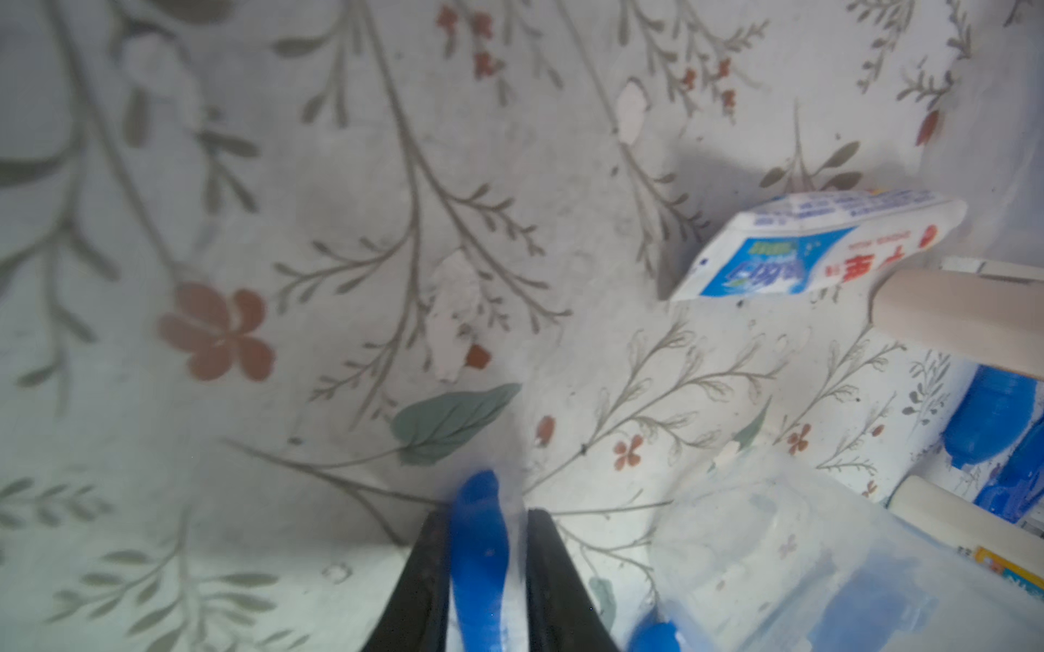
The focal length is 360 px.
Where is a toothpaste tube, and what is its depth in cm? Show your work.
Position in the image: (813, 253)
Opposite edges: (814, 191), (820, 289)
Apparent size = sqrt((820 - 814)^2 + (289 - 191)^2) = 98 px
True size ≈ 2.4 cm
Distance from the camera = focal length * true size / apparent size = 360 * 2.4 / 98 = 8.8 cm
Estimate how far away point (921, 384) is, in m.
0.156
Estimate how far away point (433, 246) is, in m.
0.074
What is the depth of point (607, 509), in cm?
11.3
